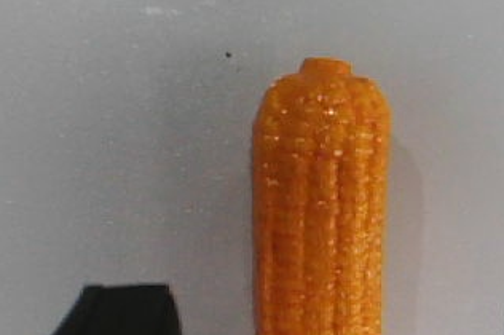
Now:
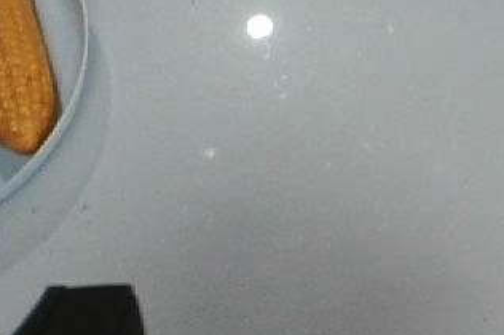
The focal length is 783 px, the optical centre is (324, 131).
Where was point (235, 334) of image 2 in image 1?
out of view
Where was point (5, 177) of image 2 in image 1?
out of view
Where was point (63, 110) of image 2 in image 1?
out of view
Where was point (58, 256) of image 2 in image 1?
out of view
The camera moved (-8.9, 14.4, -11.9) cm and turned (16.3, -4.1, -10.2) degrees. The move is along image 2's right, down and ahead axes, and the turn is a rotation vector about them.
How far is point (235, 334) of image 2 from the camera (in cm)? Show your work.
Same point in image 1: out of view, so can't triangulate
Depth by eye: about 34.5 cm
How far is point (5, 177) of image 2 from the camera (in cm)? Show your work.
Same point in image 1: out of view, so can't triangulate
Depth by eye: about 37.9 cm
